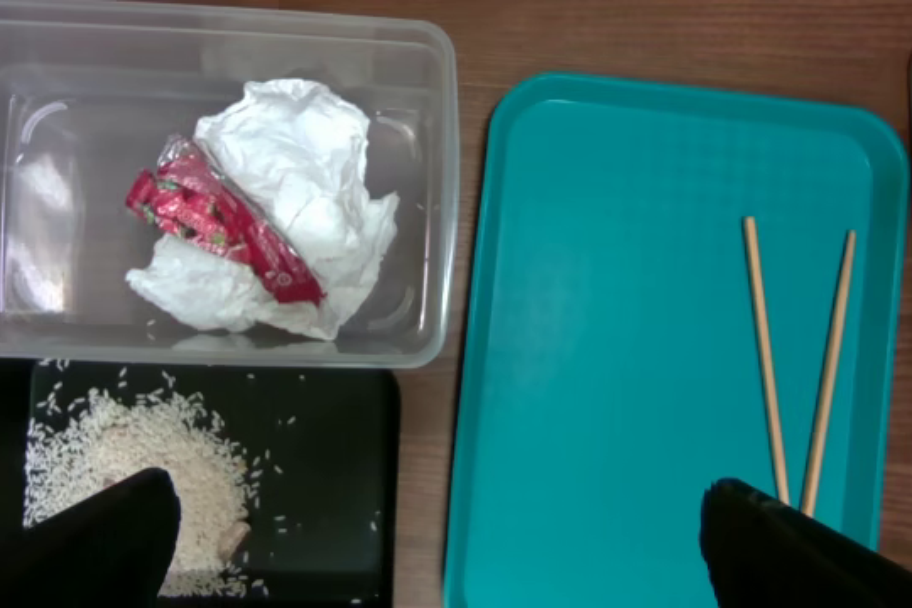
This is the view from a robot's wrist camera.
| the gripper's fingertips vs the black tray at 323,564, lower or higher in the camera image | higher |
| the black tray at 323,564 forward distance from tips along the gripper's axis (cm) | 19.3 |
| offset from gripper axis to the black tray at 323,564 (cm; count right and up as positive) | -8.3, -25.9 |
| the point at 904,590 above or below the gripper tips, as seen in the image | below |
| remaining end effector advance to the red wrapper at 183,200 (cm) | 26.9 |
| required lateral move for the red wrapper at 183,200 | left |
